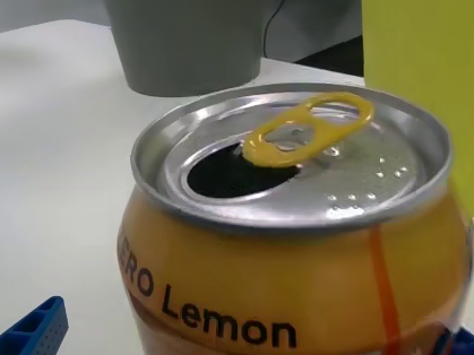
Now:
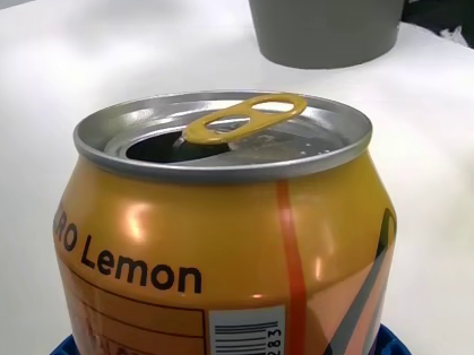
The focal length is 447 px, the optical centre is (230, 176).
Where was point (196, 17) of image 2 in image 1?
[59, 67]
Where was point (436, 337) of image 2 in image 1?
hidden
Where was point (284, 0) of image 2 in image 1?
[152, 30]
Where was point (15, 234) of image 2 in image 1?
out of view
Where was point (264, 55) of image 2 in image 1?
[136, 91]
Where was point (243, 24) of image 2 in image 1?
[111, 69]
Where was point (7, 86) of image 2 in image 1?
out of view
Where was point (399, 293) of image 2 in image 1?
hidden
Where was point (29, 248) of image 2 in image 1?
out of view
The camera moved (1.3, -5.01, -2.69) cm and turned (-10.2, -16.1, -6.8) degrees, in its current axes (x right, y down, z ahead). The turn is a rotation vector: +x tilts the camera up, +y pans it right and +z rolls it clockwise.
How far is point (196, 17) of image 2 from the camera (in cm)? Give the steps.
Match in image 1: (59, 67)
Lens distortion: small
Corrected for the turn = (59, 67) rotated by (10.2, 16.1, 6.8) degrees = (205, -25)
Parallax in y = -25 − 17 = -42 px
Pixels from centre = -25 − 176 = -201 px
Depth = (focal length × move down − pixels from centre × move ahead) ÷ parallax = (447 × (-5.01) − (-201) × (-2.69)) ÷ (-42) = (-2239.47 − 540.69) ÷ (-42) = -2780.16 ÷ (-42) = 66.2 cm
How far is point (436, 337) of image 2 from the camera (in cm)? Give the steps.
Match in image 1: hidden, so can't triangulate
Depth ≈ 22.7 cm
